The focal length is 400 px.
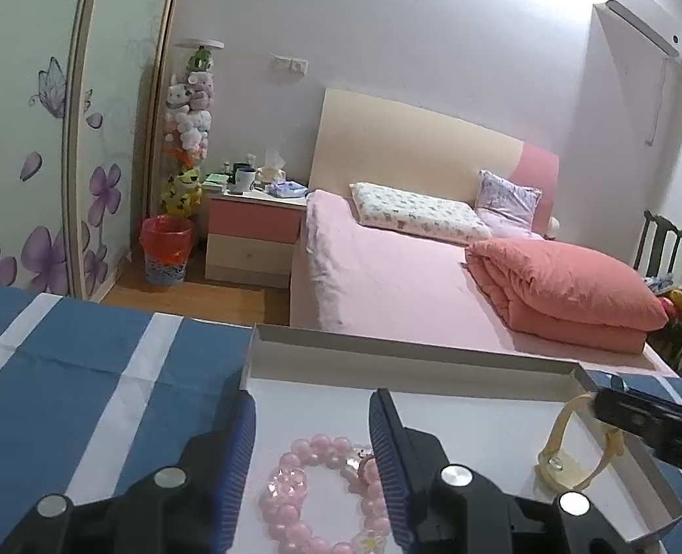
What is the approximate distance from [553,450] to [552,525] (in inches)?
9.46

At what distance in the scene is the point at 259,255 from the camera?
6.292 ft

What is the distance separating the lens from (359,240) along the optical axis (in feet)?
5.23

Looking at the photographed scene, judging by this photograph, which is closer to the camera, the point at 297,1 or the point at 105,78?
the point at 105,78

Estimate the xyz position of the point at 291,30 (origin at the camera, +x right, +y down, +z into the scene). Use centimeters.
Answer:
(-23.2, -129.1, 180.6)

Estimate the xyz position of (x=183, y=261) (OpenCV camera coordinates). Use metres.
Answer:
(-0.745, -0.080, 1.817)

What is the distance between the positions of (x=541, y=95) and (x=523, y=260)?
1.51 m

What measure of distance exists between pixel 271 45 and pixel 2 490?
7.064ft

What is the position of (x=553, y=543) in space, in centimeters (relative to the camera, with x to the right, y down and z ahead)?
(4.3, 5.1, 5.8)

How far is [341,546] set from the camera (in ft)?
0.56

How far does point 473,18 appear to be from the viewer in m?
1.85

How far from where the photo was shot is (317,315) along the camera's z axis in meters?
1.11

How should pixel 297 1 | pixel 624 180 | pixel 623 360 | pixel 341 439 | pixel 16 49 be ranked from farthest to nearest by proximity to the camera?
pixel 624 180, pixel 297 1, pixel 623 360, pixel 16 49, pixel 341 439

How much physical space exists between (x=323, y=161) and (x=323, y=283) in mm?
1025

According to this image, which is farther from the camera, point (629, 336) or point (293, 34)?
point (293, 34)

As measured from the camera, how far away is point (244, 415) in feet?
0.34

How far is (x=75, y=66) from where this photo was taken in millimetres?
992

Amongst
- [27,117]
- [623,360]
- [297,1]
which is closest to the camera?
[27,117]

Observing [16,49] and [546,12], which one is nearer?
[16,49]

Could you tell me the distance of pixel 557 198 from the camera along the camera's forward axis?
92.01 inches

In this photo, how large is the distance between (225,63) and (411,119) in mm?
1026

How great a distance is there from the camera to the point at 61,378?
23.7cm

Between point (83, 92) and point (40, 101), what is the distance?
203mm
